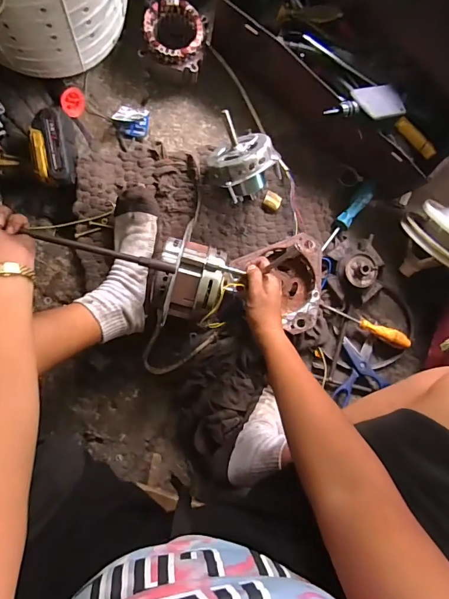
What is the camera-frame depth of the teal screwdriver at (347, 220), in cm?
71.9
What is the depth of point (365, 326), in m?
0.718
